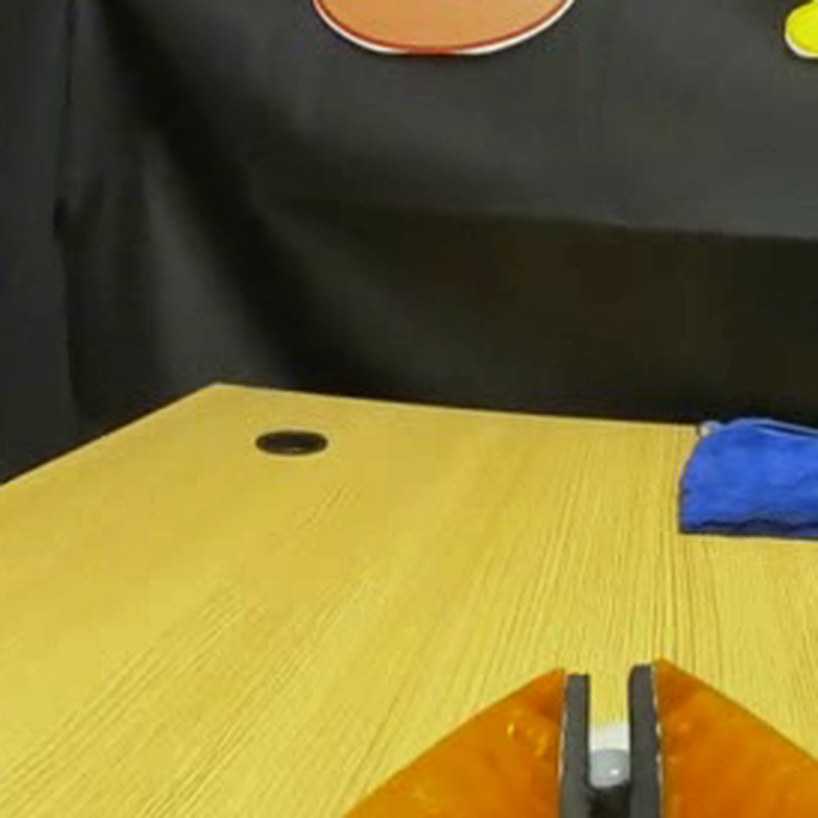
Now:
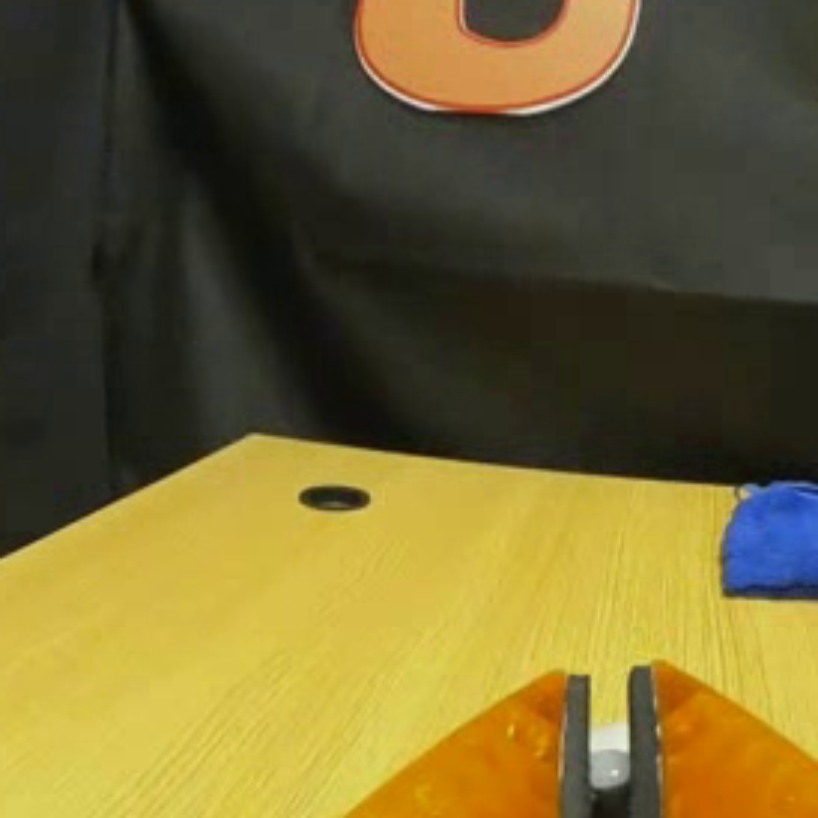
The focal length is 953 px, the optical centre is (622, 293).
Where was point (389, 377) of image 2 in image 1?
[345, 317]
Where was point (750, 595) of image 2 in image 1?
[706, 532]
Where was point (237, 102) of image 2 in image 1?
[194, 54]
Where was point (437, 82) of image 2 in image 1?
[391, 24]
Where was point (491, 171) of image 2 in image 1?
[445, 111]
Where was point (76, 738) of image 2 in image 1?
[14, 676]
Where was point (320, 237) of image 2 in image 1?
[278, 184]
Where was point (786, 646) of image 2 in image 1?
[741, 583]
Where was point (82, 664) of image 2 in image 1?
[26, 604]
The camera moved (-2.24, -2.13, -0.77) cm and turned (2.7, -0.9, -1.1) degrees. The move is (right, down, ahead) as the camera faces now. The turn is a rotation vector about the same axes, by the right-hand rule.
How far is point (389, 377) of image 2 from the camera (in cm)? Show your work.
In image 1: (345, 317)
Lens distortion: too large to triangulate
Depth by eye ≈ 85.9 cm
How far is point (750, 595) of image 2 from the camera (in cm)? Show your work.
In image 1: (706, 532)
Lens distortion: too large to triangulate
Depth by eye ≈ 55.6 cm
